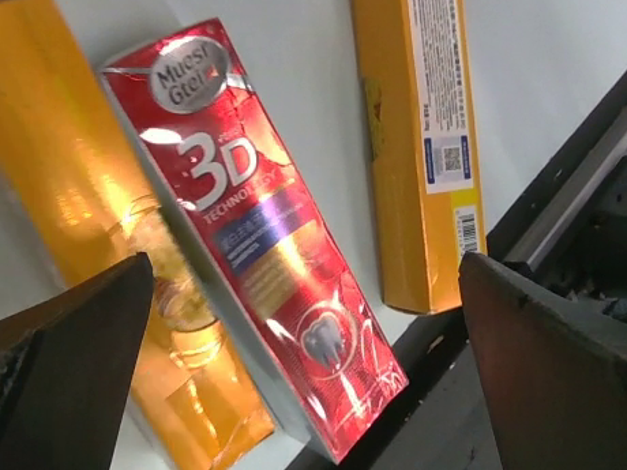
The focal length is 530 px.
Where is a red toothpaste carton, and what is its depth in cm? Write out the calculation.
Position in the image: (246, 221)
Edge pixels: (152, 42), (359, 437)
Apparent size = sqrt((359 - 152)**2 + (437 - 42)**2) = 446 px
Physical size ~ 19.5 cm
Depth = focal length * physical size / apparent size = 530 * 19.5 / 446 = 23.2 cm
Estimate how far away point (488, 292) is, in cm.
12.7
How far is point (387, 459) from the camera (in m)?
0.309
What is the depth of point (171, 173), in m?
0.204
